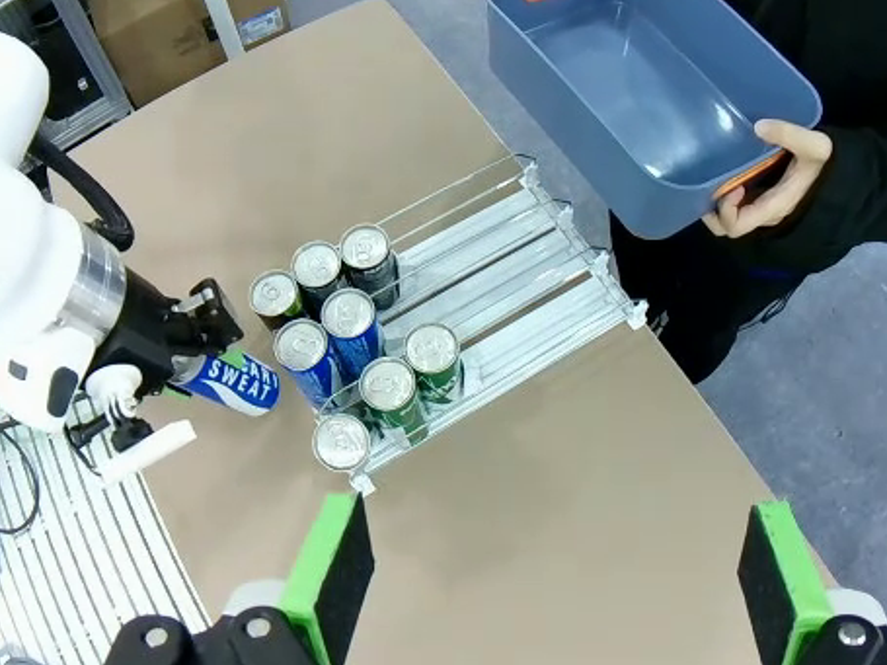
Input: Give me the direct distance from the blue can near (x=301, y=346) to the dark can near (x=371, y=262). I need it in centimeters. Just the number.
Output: 11.5
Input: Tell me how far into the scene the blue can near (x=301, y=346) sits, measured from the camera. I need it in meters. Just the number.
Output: 0.629
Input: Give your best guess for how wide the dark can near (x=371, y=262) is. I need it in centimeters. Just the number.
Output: 5.2
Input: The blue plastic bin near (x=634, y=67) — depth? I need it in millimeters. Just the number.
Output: 656
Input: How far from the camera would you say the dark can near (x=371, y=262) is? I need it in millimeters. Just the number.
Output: 689
